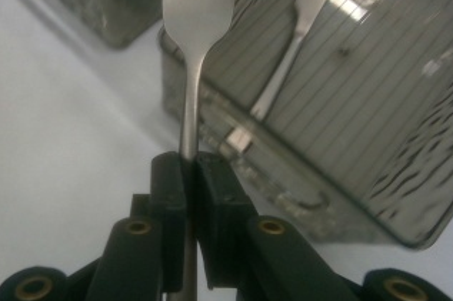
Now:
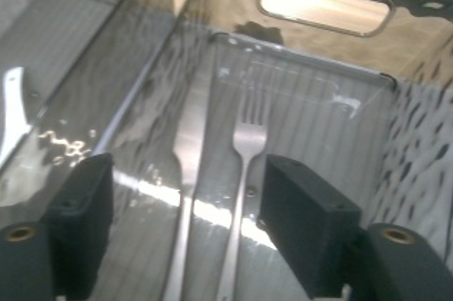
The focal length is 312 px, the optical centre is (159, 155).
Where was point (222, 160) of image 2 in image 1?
[325, 22]
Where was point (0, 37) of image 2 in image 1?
out of view
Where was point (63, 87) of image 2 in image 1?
out of view
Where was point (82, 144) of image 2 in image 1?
out of view
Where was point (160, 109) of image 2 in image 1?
out of view
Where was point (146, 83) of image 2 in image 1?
out of view
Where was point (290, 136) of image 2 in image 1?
[392, 23]
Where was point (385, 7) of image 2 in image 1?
out of view
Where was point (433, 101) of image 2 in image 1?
out of view
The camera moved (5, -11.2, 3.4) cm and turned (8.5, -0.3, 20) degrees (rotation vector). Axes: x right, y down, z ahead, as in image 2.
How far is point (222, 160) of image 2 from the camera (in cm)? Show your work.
Same point in image 1: (325, 22)
Lens distortion: small
Corrected for the turn = (325, 22) rotated by (-8.5, 0.3, -20) degrees = (272, 28)
Disparity in y = 28 − 160 = -132 px
Pixels from centre = 28 − 155 = -127 px
Depth = (focal length × move down − pixels from centre × move ahead) / disparity = (312 × (-11.2) − (-127) × 3.4) / (-132) = (-3494.4 − (-431.8)) / (-132) = -3062.6 / (-132) = 23.2 cm
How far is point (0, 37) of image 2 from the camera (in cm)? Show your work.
Same point in image 1: out of view, so can't triangulate
Depth ≈ 29.8 cm
